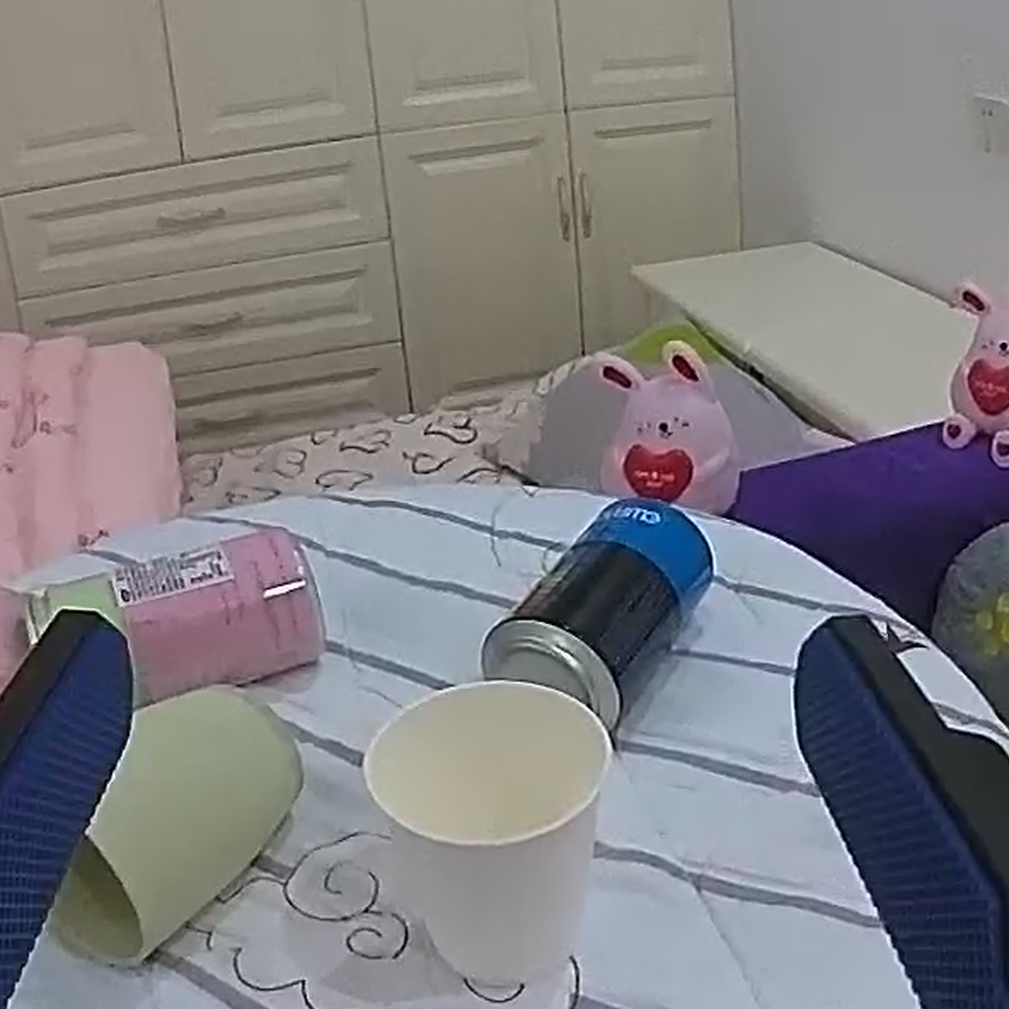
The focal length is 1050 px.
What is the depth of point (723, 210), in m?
2.301
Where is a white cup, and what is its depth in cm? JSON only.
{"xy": [481, 778], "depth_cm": 32.1}
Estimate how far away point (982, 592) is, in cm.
80.5
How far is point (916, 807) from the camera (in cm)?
8.4
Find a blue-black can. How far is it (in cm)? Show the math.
Location: (624, 585)
Endpoints: (549, 570), (662, 644)
Apparent span = sqrt((662 - 549)**2 + (644 - 570)**2) = 135 px
True span ~ 5.8 cm
Depth = focal length * true span / apparent span = 1050 * 5.8 / 135 = 45.1 cm
